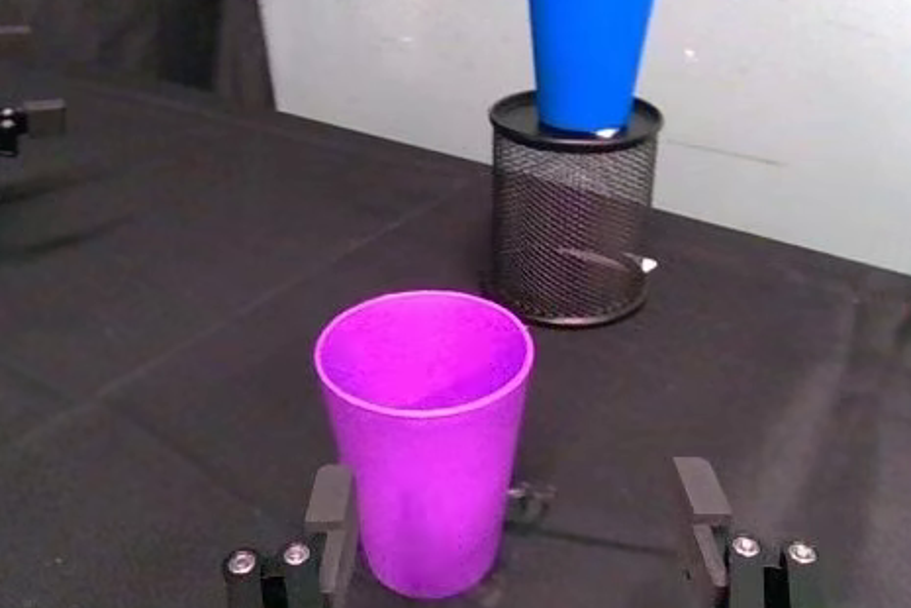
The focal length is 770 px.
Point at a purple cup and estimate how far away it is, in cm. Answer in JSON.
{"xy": [426, 369], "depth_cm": 26.4}
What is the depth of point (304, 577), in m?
0.133
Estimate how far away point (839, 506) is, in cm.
28.0
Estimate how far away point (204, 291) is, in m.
0.417
